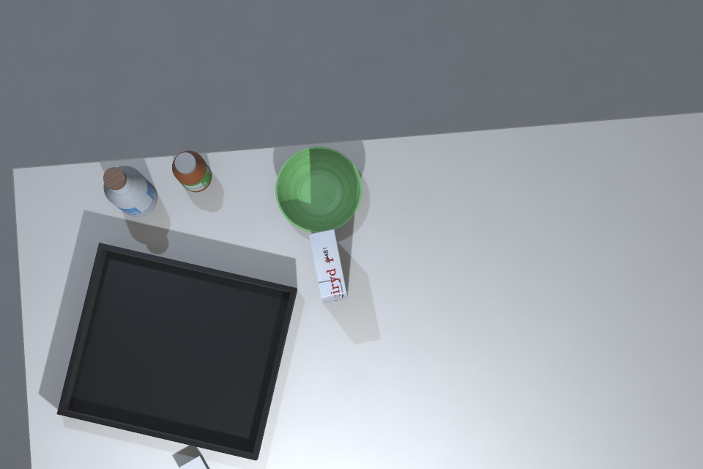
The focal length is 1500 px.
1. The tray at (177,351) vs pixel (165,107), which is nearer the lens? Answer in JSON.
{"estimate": "tray at (177,351)"}
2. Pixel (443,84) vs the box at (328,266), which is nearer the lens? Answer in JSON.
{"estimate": "box at (328,266)"}
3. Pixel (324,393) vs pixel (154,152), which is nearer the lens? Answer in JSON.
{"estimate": "pixel (324,393)"}
